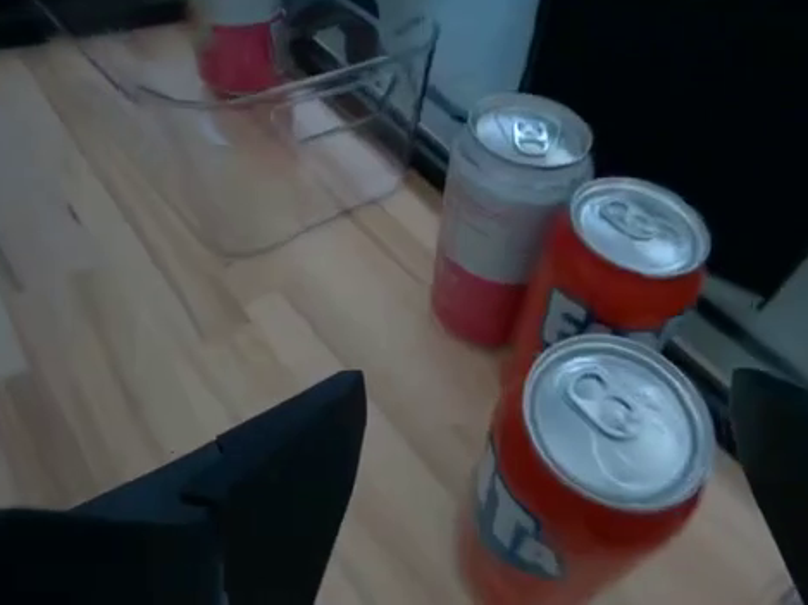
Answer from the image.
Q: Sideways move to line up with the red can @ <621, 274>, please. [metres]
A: 0.038m right, roughly.
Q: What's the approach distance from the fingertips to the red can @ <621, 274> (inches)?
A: 3.5in.
